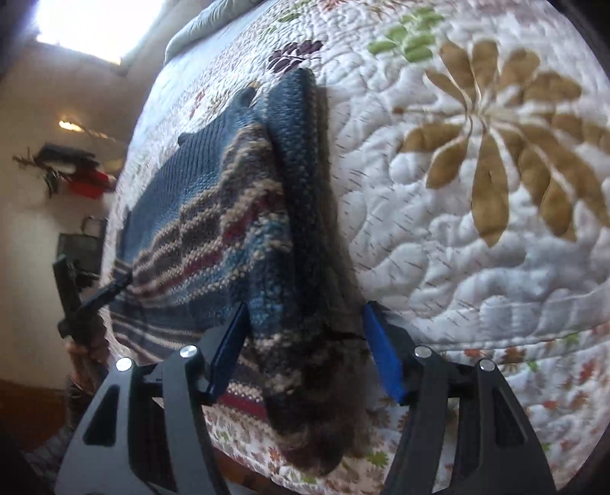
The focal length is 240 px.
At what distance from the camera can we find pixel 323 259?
0.122 metres

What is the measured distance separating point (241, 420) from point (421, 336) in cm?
16.2

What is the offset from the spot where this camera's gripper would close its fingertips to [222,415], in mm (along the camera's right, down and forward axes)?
(-80, 120, 39)

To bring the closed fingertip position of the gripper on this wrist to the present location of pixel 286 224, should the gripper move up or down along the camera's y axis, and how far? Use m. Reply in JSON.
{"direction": "up", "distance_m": 0.049}

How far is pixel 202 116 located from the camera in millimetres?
294

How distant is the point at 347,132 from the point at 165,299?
23.7cm

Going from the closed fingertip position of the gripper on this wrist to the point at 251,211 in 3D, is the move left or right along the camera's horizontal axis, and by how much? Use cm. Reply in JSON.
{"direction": "left", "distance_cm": 2.8}

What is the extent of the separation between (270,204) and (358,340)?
82 mm

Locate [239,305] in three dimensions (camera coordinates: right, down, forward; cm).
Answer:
(-3.3, 2.7, 10.9)

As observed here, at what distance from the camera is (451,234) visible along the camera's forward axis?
8.8cm

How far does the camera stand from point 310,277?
4.47 inches

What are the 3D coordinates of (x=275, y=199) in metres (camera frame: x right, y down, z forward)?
(-0.015, -0.025, 0.112)

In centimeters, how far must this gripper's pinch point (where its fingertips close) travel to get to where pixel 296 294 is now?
2.8

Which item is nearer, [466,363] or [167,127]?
[466,363]

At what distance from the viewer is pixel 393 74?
108 millimetres

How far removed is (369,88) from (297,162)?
0.233 ft

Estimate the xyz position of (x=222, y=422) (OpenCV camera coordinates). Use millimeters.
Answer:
(-80, 164, 166)

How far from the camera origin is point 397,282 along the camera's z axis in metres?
0.102

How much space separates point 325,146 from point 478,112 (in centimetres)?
9.3

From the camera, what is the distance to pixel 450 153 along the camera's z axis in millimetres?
88

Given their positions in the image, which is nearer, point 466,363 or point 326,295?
point 466,363

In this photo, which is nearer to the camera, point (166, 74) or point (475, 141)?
point (475, 141)

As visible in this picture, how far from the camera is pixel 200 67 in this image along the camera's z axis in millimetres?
499

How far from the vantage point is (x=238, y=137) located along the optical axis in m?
0.129

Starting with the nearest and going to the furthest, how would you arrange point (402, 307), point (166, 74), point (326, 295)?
point (402, 307)
point (326, 295)
point (166, 74)

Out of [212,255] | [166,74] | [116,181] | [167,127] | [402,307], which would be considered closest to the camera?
[402,307]

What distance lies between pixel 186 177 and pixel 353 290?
182mm
